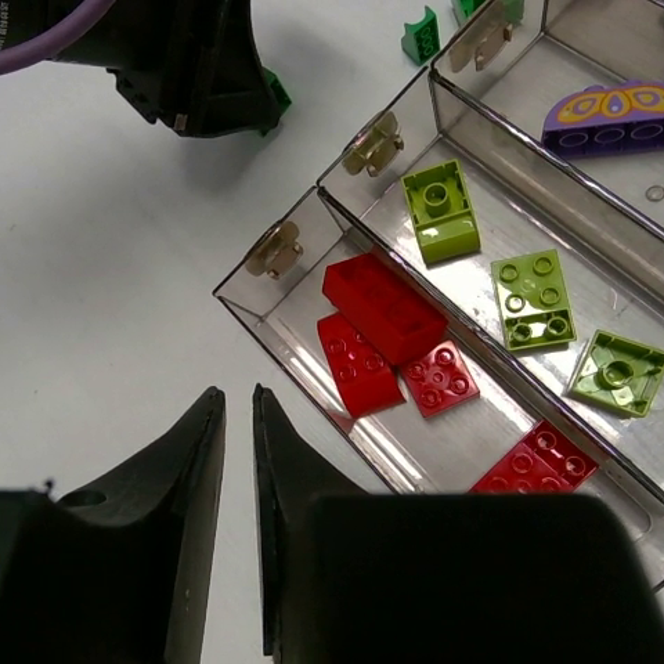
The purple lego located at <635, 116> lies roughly 24.7 cm from the fingertips.
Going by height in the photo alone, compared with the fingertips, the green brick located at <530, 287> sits higher.
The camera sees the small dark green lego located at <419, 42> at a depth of 32.3 cm.
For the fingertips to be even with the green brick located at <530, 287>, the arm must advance 11.3 cm.
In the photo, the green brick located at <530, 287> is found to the right of the gripper.
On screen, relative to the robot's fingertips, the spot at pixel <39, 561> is lower.
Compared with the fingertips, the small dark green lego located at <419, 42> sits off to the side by 10.0 cm right.
